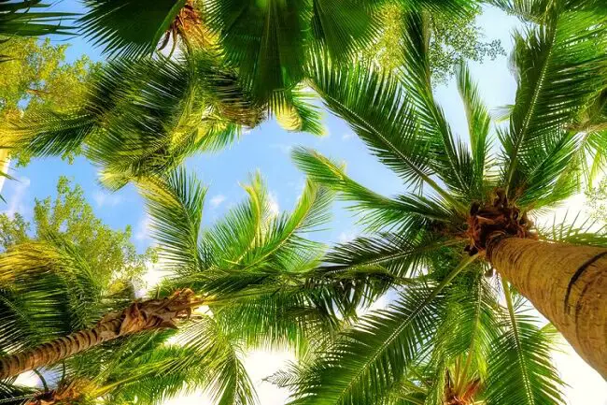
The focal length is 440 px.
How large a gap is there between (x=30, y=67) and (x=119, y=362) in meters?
7.35

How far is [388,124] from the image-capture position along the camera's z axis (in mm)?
5340

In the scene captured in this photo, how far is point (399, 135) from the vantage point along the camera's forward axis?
539cm

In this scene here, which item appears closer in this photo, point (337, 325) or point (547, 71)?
point (547, 71)

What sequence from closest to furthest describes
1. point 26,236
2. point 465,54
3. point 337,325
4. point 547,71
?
point 547,71, point 337,325, point 465,54, point 26,236

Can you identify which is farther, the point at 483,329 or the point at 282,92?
the point at 483,329

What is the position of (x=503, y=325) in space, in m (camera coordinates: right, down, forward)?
(2.39, 1.47, 5.32)

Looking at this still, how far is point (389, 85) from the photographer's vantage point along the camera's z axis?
207 inches

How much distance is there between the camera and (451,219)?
565 cm

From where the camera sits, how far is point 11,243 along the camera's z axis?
8977 mm

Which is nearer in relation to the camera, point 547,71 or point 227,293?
point 547,71

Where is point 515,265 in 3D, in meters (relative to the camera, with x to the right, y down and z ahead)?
(1.76, 0.52, 3.70)

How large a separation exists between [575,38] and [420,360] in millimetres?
3776

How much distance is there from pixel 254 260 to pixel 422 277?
2.61 metres

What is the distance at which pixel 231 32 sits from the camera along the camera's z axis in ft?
15.9

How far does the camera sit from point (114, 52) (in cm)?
432

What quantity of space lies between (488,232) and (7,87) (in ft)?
30.9

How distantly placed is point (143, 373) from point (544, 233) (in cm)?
593

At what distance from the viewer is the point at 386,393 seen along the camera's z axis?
16.1 ft

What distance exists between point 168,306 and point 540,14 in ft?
17.8

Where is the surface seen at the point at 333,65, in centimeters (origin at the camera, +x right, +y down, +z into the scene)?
(36, -161, 527)

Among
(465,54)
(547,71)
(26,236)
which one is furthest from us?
(26,236)

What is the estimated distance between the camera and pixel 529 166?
538 cm
